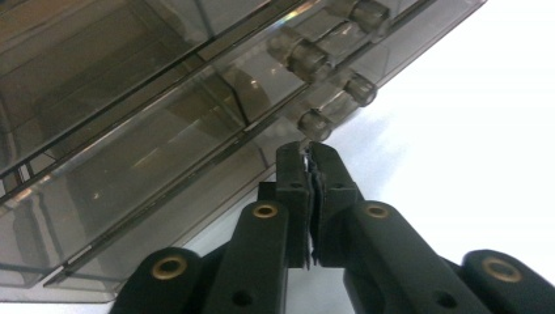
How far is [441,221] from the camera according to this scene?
0.10 m

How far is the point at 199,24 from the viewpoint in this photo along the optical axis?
60 mm

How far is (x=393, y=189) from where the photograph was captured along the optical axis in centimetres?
11.2

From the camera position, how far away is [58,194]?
66 millimetres

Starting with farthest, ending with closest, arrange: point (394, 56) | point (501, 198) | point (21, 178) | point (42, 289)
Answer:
1. point (394, 56)
2. point (501, 198)
3. point (42, 289)
4. point (21, 178)

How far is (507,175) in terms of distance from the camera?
0.356 feet

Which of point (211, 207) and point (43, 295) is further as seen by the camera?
point (211, 207)

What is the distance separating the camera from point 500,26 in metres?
0.14

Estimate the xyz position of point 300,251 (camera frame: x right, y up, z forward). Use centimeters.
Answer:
(0.6, -2.4, 7.2)

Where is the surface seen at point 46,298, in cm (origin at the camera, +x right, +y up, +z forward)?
(-6.9, -4.3, 8.5)

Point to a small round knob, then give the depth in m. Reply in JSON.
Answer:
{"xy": [316, 123], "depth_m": 0.109}

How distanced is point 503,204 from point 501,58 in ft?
0.25

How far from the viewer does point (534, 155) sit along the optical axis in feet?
0.36

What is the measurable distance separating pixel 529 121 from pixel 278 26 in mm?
116

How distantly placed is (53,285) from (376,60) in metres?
0.14

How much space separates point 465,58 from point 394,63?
0.122ft

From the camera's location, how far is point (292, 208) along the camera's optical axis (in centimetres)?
7.0
